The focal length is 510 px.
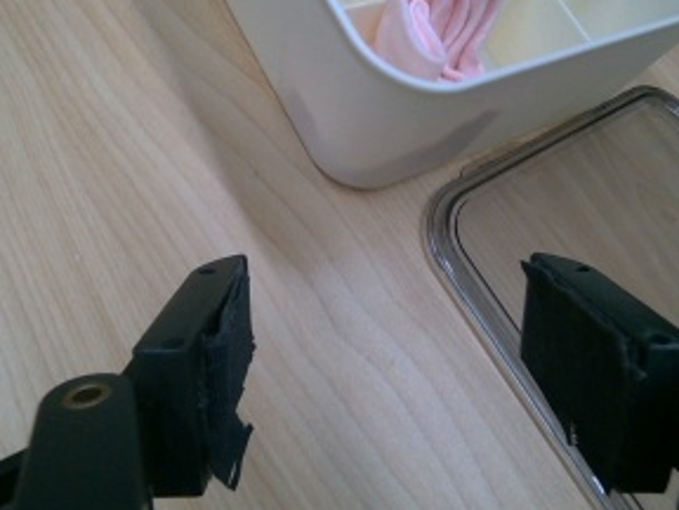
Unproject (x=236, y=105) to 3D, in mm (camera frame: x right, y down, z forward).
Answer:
(-44, -64, 220)

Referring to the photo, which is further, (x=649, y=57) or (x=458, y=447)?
(x=649, y=57)

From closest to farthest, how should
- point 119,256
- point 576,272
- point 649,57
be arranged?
1. point 576,272
2. point 119,256
3. point 649,57

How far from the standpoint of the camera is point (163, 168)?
0.659ft

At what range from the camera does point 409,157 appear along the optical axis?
0.657 ft

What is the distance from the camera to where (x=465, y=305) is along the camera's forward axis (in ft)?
0.703

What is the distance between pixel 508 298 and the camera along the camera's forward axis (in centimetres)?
22.0

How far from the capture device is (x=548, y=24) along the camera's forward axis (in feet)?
0.783

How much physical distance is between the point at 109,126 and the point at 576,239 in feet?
0.695

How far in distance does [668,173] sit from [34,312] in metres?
0.307

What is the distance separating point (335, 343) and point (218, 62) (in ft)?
0.436

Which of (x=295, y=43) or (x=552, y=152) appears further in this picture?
(x=552, y=152)

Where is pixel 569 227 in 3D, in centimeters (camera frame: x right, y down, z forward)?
(11.0, -1.3, 24.4)

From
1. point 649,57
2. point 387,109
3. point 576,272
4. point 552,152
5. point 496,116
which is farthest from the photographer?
point 552,152

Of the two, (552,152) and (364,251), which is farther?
(552,152)

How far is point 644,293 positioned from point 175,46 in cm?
24.4

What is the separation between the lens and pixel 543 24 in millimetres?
240

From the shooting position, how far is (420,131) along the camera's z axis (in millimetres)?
182

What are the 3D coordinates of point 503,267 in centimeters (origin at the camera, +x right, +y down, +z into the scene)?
(7.2, 0.6, 22.5)

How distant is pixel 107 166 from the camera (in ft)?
0.640

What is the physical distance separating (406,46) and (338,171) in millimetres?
54

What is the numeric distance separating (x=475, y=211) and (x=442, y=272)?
36 mm

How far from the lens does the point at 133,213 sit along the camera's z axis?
0.191m
